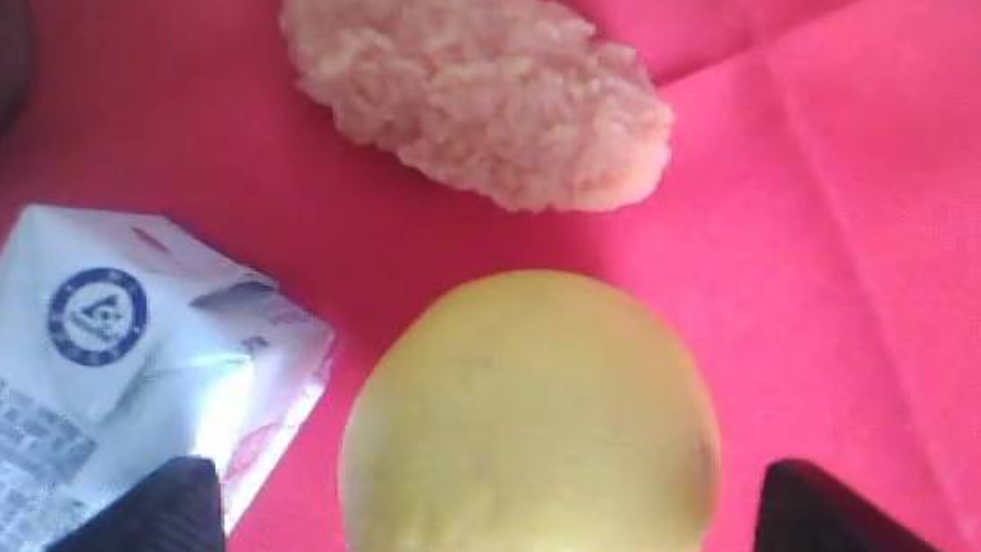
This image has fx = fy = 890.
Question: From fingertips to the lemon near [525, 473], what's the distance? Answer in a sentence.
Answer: The gap from the gripper tips to the lemon near [525, 473] is around 1.3 centimeters.

